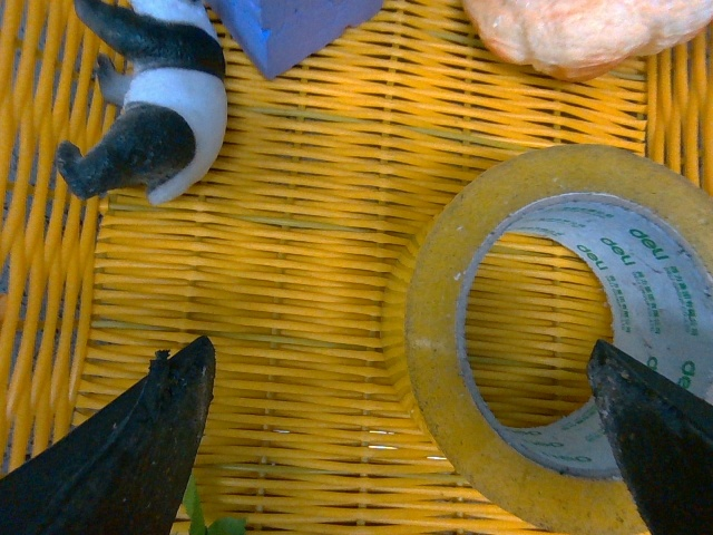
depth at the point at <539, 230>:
167 mm
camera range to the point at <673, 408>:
77 mm
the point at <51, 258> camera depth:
143 mm
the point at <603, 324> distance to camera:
175 mm
